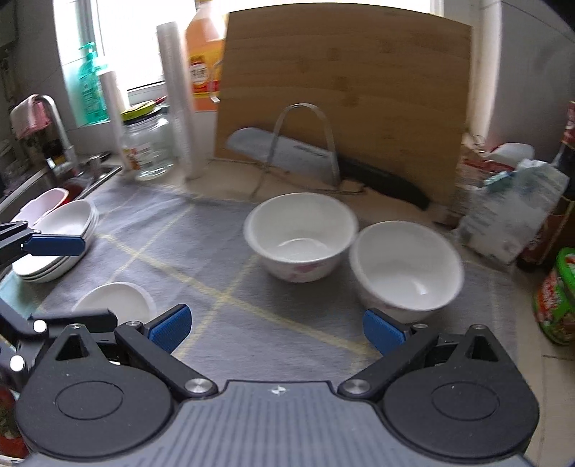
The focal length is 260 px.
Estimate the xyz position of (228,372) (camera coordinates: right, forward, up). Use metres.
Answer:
(-0.045, 0.215, -0.111)

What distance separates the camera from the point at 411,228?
25.8cm

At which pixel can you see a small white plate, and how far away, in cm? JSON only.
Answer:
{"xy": [115, 300], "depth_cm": 27.6}

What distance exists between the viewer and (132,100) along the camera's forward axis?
656 millimetres

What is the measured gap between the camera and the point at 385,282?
0.882 feet

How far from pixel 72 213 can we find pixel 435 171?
0.577 meters

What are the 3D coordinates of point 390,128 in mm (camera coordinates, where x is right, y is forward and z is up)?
(137, 286, 146)

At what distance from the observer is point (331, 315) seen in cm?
25.2

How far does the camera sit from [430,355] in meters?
0.076

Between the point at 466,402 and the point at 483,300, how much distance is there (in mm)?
277

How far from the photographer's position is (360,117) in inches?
11.64

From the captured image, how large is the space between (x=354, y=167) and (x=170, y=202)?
292mm

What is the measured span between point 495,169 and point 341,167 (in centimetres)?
22.7

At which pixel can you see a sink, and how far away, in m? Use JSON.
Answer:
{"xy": [54, 176], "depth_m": 0.542}

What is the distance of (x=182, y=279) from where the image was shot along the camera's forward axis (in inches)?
11.68

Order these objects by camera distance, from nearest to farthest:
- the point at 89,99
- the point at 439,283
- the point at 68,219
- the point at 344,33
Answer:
1. the point at 439,283
2. the point at 344,33
3. the point at 68,219
4. the point at 89,99

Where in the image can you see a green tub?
(561, 298)

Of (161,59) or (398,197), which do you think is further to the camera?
(161,59)

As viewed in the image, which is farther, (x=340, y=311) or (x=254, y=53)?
(x=254, y=53)

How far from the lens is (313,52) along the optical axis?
0.928 ft
